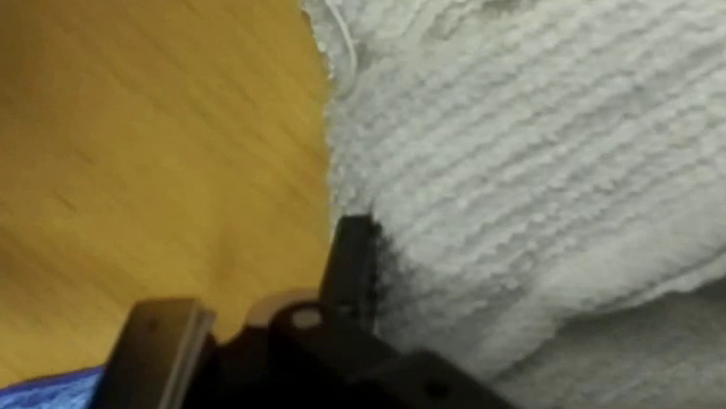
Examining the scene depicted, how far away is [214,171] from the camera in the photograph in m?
0.220

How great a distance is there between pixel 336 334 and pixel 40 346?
191mm

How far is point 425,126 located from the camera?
151 mm

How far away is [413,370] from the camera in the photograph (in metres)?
0.094

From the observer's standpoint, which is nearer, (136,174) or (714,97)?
(714,97)

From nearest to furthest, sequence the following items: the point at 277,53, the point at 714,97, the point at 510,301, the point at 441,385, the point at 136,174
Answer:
the point at 441,385 < the point at 714,97 < the point at 510,301 < the point at 277,53 < the point at 136,174

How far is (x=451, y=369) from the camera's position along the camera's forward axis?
0.306 feet

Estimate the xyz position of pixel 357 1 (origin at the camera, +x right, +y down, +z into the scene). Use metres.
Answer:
(-0.001, -0.044, 0.163)

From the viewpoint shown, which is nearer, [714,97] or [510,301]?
[714,97]

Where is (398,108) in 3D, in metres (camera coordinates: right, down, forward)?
(0.008, -0.020, 0.155)

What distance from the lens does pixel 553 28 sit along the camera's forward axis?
137 millimetres

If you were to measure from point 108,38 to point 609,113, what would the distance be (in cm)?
13.8

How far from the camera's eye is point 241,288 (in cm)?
23.7

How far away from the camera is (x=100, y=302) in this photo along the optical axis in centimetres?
25.4

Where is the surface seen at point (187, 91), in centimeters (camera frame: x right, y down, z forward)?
(-4.7, -3.1, 21.0)

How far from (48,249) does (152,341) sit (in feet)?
0.508

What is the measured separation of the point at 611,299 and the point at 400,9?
74 mm

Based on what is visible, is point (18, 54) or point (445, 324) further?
point (18, 54)

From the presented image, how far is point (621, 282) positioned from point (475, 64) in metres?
0.050

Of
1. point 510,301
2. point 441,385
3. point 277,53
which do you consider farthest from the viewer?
point 277,53

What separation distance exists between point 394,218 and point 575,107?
0.042 metres

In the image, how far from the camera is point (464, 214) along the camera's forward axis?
14.5cm

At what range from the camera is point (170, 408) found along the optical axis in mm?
96
